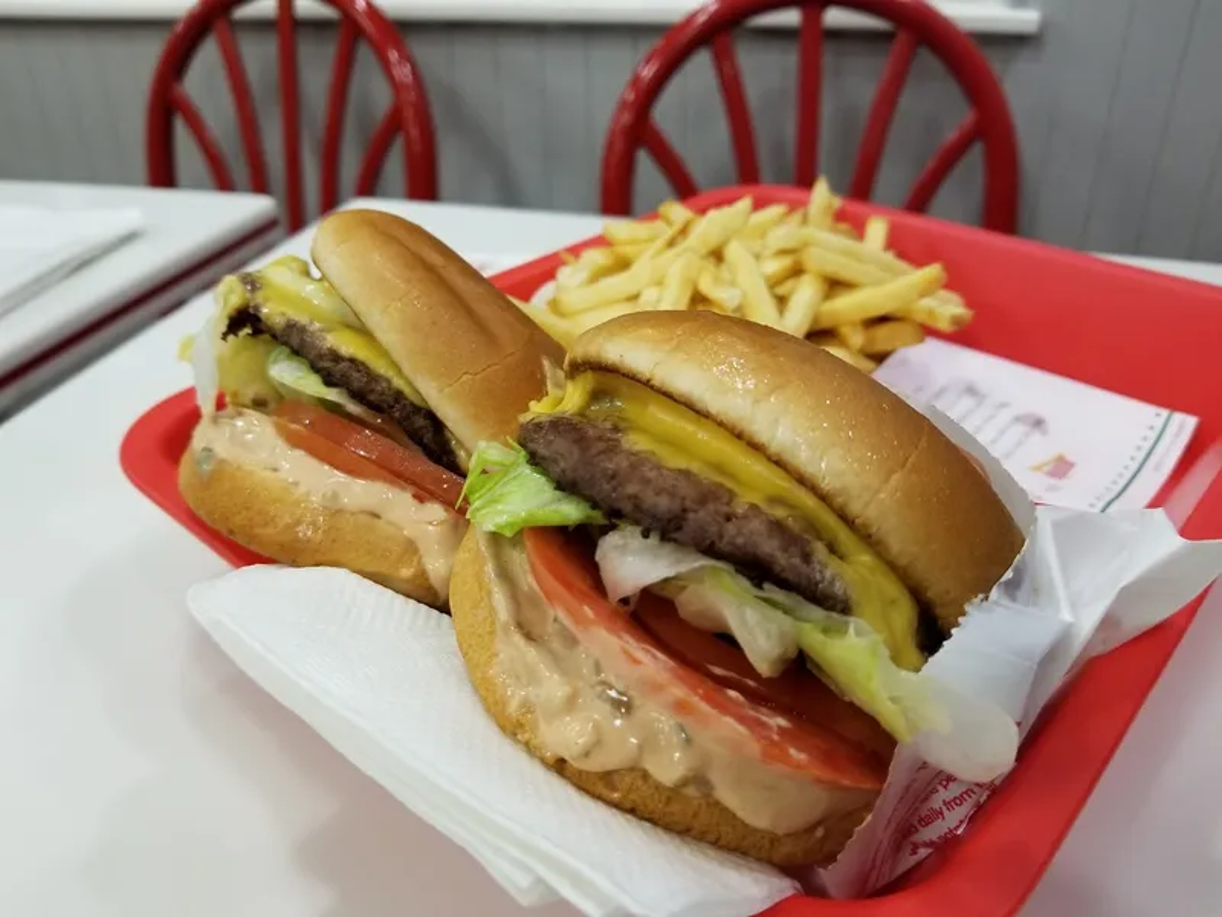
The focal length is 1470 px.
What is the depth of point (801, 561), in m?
0.301
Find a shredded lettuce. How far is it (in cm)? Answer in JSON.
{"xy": [822, 650], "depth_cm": 29.4}
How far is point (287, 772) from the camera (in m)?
0.358
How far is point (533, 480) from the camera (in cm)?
33.9
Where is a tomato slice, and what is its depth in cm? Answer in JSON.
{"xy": [688, 682], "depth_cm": 30.8}
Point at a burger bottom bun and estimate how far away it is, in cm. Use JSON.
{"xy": [622, 781], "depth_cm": 31.3}
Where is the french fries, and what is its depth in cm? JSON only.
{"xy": [758, 278], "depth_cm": 49.1}
